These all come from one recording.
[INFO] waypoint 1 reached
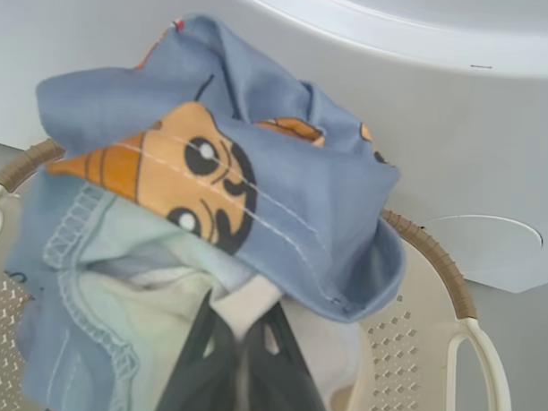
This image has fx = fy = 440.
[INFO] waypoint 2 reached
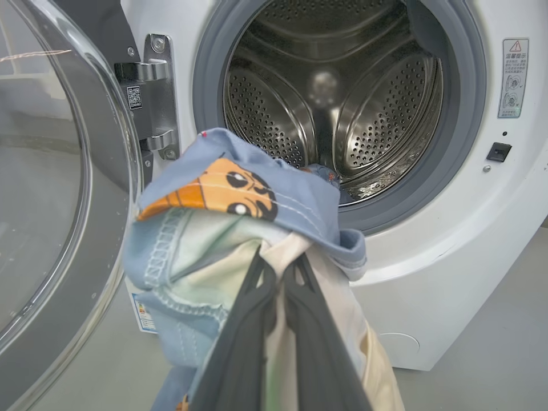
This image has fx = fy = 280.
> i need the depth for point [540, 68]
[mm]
263 millimeters
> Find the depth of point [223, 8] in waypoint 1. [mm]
209 millimeters
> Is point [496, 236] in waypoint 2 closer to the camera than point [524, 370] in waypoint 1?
Yes
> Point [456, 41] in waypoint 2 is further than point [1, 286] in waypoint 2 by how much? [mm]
51 millimeters
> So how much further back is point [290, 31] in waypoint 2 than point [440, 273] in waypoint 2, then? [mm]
165 millimeters
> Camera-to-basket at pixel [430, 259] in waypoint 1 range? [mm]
288 millimeters
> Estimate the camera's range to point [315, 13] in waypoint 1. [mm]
213 millimeters
